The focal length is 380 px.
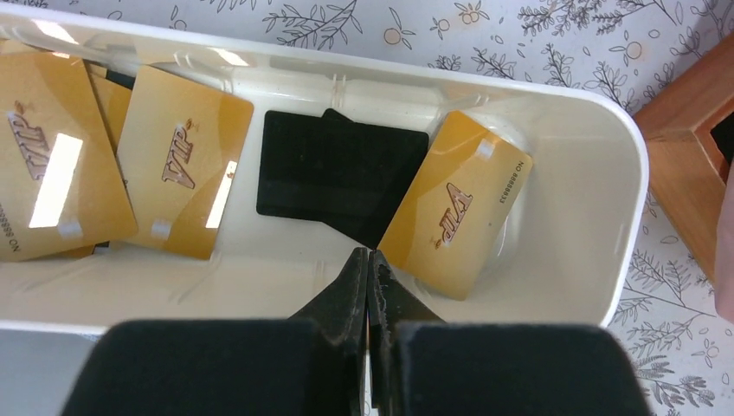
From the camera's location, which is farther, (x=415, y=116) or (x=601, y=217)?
(x=415, y=116)

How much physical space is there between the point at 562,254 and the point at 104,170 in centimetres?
22.0

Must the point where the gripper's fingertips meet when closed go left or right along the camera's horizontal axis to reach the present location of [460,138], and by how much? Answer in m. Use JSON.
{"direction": "right", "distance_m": 0.047}

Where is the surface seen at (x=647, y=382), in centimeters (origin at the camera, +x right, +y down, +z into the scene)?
(18.3, 11.2, 24.5)

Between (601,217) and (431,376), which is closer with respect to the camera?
(431,376)

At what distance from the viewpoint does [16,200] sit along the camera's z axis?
0.16 meters

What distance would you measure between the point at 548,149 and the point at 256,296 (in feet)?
0.53

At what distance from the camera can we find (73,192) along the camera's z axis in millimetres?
171

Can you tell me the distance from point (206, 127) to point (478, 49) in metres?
0.15

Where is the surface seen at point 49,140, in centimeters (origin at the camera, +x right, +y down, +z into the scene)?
(-14.1, -3.2, 16.3)

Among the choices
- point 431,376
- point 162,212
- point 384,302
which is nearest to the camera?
point 431,376

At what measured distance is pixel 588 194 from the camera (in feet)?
0.53

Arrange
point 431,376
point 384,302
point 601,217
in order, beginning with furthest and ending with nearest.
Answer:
point 601,217, point 384,302, point 431,376

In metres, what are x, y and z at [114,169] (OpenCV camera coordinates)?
(-0.121, -0.020, 0.176)

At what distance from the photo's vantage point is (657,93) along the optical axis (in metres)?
0.21

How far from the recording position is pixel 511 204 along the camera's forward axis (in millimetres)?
200

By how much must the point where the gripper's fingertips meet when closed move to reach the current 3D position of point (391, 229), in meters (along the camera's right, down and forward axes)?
(0.011, -0.010, 0.038)

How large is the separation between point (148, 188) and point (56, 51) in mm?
67

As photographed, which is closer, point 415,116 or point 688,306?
point 415,116

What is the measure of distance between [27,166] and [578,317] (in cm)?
24.6

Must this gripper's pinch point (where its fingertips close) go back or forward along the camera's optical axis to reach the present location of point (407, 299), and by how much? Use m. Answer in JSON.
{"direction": "back", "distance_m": 0.057}

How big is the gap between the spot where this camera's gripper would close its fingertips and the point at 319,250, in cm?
6.3

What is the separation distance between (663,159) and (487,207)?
9.4cm

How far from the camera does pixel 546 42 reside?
199 millimetres

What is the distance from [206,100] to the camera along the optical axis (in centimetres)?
18.1

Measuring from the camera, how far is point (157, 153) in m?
0.18

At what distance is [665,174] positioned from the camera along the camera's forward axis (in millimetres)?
199
